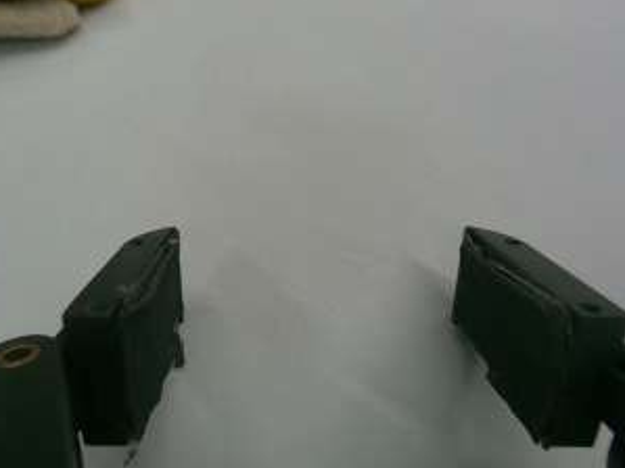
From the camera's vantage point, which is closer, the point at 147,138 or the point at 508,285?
the point at 508,285

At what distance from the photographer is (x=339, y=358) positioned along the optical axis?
10.4cm

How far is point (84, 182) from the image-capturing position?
0.404ft

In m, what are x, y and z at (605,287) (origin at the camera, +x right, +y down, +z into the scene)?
(0.072, 0.013, 0.117)

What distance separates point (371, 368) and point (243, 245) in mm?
43

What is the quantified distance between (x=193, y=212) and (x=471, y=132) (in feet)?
0.282

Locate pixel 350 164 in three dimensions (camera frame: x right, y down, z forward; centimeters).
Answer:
(1.1, -2.0, 13.1)

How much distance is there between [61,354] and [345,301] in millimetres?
66

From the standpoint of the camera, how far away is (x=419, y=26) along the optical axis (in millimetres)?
165

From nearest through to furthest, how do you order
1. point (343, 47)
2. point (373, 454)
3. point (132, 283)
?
point (132, 283) → point (373, 454) → point (343, 47)

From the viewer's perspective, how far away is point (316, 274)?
0.114 meters

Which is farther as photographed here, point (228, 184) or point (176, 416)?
point (228, 184)

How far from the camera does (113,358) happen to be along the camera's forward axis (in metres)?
0.061

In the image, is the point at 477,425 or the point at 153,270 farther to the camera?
the point at 477,425

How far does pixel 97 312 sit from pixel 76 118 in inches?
3.84

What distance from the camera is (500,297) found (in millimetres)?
79

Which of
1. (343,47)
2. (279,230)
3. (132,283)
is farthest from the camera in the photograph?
(343,47)

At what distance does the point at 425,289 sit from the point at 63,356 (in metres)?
0.082

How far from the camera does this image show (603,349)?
0.064 m

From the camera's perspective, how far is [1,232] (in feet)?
0.375

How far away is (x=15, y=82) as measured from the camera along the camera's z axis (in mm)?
142

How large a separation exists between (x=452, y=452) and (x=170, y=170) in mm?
99

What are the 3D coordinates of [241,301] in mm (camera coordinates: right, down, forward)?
(-17, 16, 109)
